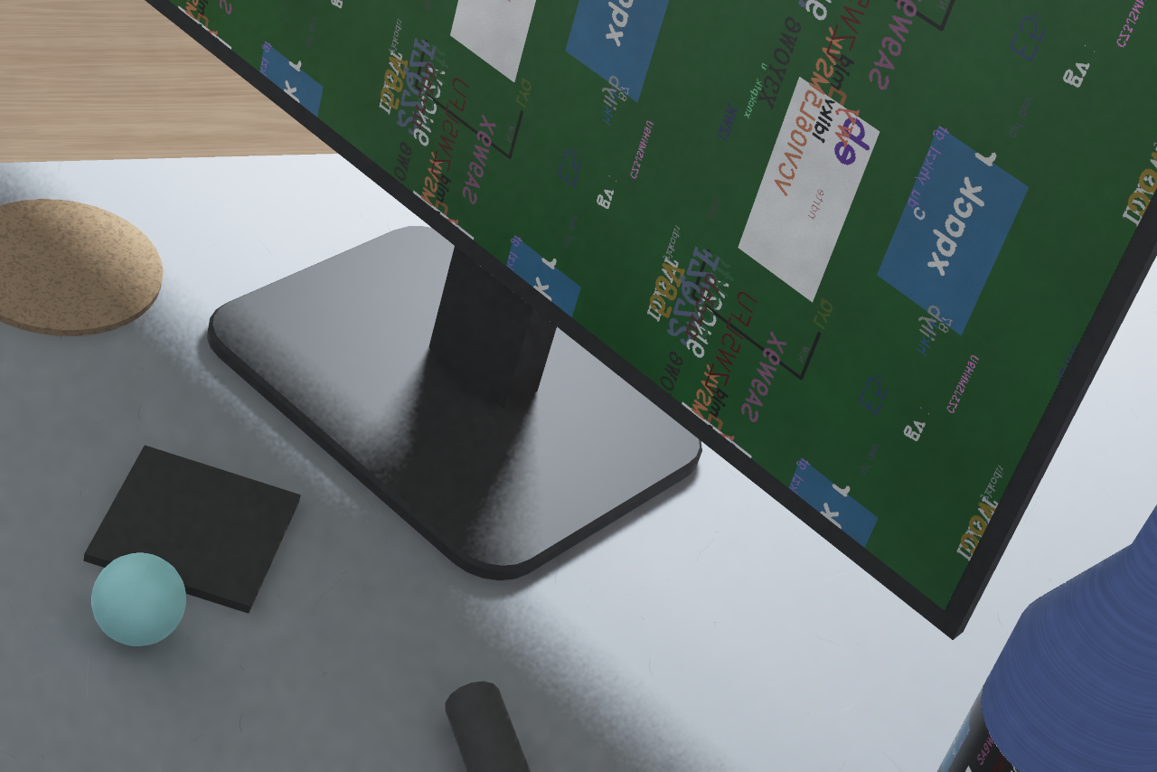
> Where along the depth axis is the monitor at (x=712, y=254), counting from the camera?
A: 96.3 cm B: 68.2 cm
A
> depth from camera for the point at (x=1047, y=550)
A: 217.4 cm B: 412.6 cm C: 114.5 cm D: 60.3 cm
C
> Range to the ball at (x=138, y=599)?
A: 184.2 cm B: 365.6 cm C: 92.8 cm D: 725.6 cm
C
